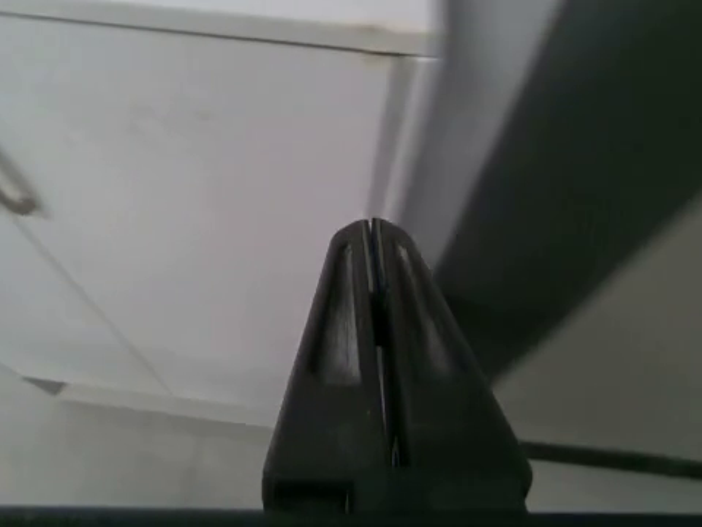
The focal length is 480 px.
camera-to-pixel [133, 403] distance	93.7 centimeters
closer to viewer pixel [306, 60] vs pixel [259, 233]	Pixel [306, 60]
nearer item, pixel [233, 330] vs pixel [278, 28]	Pixel [278, 28]
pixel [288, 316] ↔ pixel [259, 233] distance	14.5 centimeters
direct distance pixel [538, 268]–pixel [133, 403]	82.5 centimeters
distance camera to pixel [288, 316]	49.1 centimeters
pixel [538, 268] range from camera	43.8 centimeters
